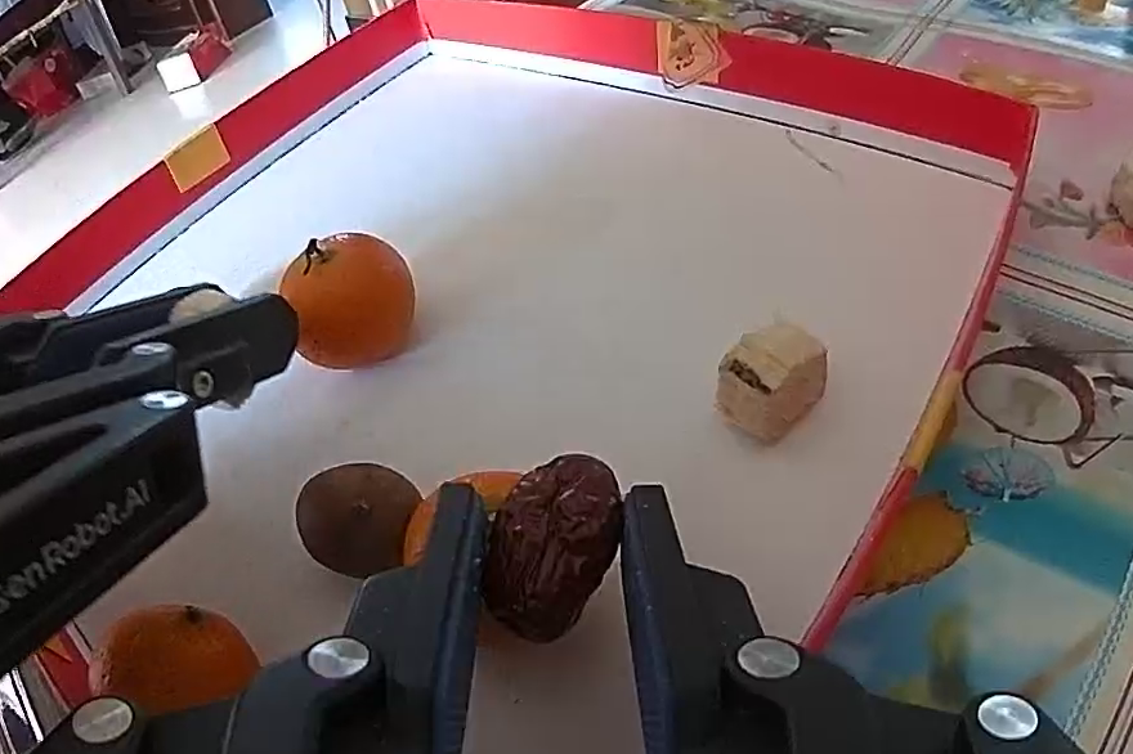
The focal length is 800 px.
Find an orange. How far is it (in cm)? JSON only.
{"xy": [348, 287], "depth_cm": 18.1}
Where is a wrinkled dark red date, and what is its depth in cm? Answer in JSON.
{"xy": [555, 537], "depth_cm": 11.5}
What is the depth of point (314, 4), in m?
3.294
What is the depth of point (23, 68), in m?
3.166
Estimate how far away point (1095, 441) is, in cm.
14.1
